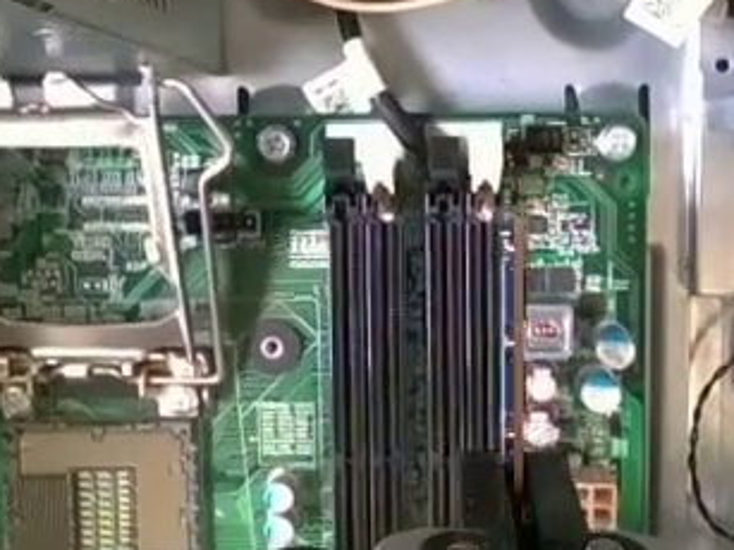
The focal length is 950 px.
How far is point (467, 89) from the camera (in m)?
0.209
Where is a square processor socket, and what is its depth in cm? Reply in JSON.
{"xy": [104, 517], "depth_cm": 20.6}
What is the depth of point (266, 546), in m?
0.208
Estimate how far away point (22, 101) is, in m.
0.175
